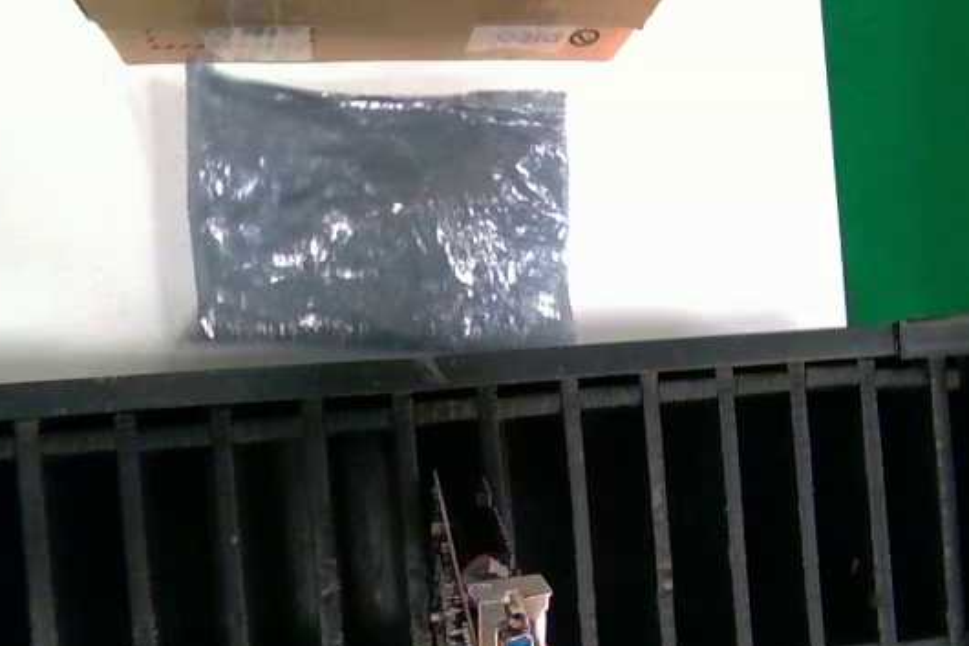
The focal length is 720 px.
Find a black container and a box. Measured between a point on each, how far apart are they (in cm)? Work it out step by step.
Black container: at (152, 586), depth ~ 30.1 cm
Box: at (165, 15), depth ~ 37.0 cm
Difference in the image plane ~ 28.2 cm
Depth difference = 37.0 - 30.1 = 6.9 cm
Distance = sqrt(difference in the image plane**2 + depth difference**2) = sqrt(28.2**2 + 6.9**2) = 29.0 cm
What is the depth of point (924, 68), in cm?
73.5
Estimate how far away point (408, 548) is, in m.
0.316
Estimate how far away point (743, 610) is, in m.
0.342
